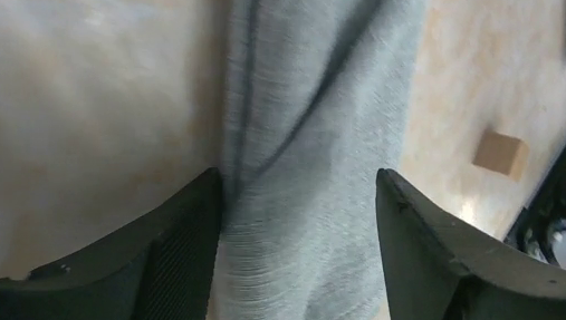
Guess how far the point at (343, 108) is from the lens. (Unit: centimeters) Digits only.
17
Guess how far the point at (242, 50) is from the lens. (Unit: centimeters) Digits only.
14
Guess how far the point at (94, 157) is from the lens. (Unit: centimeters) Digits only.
12
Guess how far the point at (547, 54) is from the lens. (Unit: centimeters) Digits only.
37
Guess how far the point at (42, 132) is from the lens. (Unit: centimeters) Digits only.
11
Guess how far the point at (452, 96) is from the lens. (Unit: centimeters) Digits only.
27
